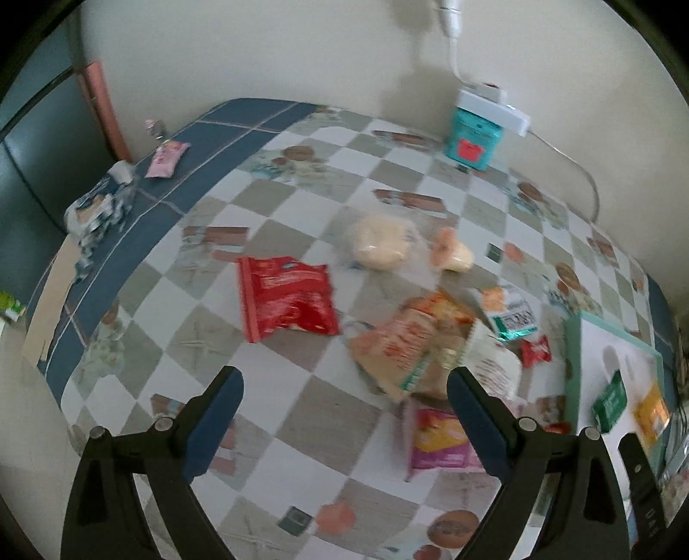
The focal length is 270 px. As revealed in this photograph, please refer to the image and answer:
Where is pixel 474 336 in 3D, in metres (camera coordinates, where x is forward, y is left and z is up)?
(0.184, -0.101, -0.031)

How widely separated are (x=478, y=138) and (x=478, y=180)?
6.9 cm

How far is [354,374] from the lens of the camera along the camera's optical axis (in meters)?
0.213

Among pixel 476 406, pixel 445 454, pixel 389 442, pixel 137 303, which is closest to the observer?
pixel 476 406

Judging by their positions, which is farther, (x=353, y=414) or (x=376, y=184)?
(x=376, y=184)

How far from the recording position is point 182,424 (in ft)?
0.213

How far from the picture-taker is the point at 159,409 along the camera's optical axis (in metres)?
0.185

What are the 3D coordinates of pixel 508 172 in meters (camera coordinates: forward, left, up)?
(0.372, -0.298, 0.223)

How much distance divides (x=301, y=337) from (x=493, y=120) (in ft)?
1.319

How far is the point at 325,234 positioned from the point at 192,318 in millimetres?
164

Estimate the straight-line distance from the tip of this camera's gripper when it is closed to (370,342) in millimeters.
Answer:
75

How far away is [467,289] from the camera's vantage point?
255 mm

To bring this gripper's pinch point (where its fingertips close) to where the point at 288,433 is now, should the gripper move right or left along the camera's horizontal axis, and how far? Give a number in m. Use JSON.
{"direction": "left", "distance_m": 0.043}

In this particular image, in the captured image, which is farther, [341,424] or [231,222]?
[231,222]

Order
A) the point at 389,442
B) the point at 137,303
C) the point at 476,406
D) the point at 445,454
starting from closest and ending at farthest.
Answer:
the point at 476,406, the point at 445,454, the point at 389,442, the point at 137,303

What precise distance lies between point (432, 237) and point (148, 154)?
1.884 feet

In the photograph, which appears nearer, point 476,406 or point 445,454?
point 476,406

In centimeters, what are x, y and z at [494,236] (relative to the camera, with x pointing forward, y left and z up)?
(29.2, -19.3, 7.6)

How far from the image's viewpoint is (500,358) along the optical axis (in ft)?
0.586

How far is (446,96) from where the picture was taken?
336 mm

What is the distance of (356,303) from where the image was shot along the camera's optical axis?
243 mm

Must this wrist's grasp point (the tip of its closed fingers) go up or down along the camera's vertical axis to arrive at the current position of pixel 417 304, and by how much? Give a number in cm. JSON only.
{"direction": "up", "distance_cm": 2.8}

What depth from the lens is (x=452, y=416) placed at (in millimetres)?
164

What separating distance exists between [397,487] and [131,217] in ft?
1.550

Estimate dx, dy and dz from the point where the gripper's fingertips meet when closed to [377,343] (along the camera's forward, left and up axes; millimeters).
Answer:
(67, -26, -1)

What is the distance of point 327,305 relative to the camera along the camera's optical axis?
22.6 cm

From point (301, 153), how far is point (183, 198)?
18.8 cm
